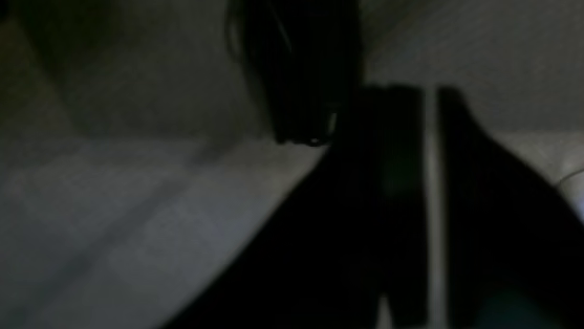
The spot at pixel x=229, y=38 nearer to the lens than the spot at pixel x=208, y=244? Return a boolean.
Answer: True
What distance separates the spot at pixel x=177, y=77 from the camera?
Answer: Roughly 0.767 m.
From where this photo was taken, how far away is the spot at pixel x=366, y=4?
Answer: Roughly 0.652 m.
